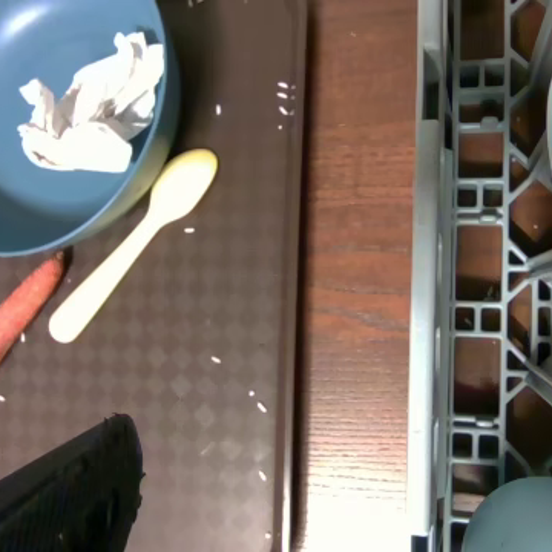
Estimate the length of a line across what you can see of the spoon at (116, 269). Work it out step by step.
Real span: about 15.9 cm
Endpoints: (61, 342), (207, 151)
Span in the image = sqrt((207 - 61)^2 + (342 - 151)^2) = 240 px
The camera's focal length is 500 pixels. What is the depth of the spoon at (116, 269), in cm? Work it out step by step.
Depth = focal length * real span / span in the image = 500 * 15.9 / 240 = 33.1 cm
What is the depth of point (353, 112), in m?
0.304
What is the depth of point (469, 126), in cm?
27.4
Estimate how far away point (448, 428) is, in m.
0.253
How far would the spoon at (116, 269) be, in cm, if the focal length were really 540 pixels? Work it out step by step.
Depth = focal length * real span / span in the image = 540 * 15.9 / 240 = 35.8 cm
